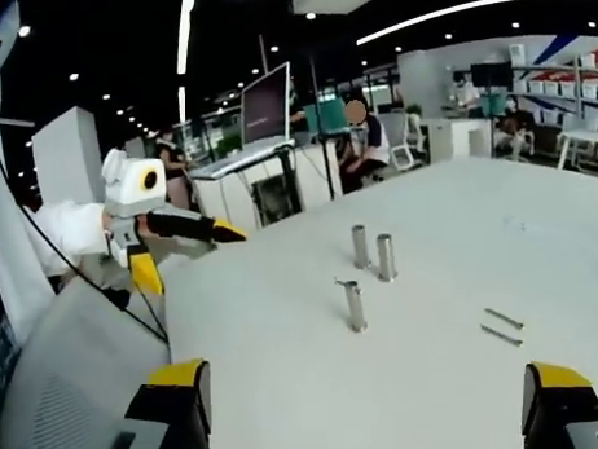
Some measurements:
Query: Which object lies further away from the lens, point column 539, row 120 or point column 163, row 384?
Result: Point column 539, row 120.
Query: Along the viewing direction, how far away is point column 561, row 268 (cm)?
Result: 25.2 cm.
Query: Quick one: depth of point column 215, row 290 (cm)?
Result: 45.2 cm.
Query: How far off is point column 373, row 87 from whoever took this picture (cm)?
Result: 535.7 cm.
